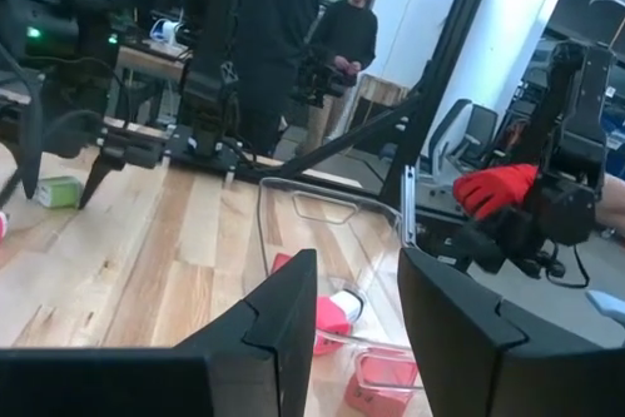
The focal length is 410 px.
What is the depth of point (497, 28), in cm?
454.5
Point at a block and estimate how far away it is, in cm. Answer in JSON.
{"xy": [55, 192], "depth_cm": 44.8}
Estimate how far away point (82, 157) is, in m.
0.608
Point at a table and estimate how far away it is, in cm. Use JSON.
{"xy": [192, 248], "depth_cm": 47.2}
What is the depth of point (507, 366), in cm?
5.6
